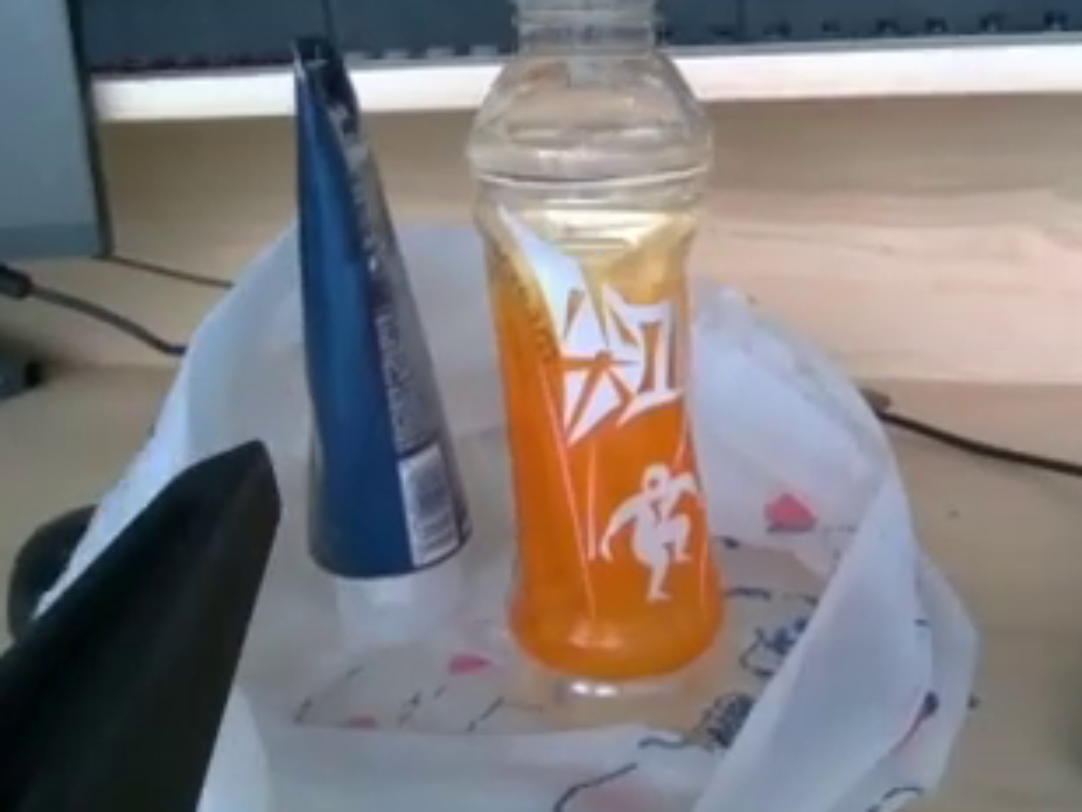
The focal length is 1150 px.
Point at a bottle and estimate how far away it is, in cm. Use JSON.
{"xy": [593, 141], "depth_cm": 28.8}
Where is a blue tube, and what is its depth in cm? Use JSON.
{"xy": [390, 523], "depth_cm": 38.9}
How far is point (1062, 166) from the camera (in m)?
0.58
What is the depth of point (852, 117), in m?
0.58
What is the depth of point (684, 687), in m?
0.37
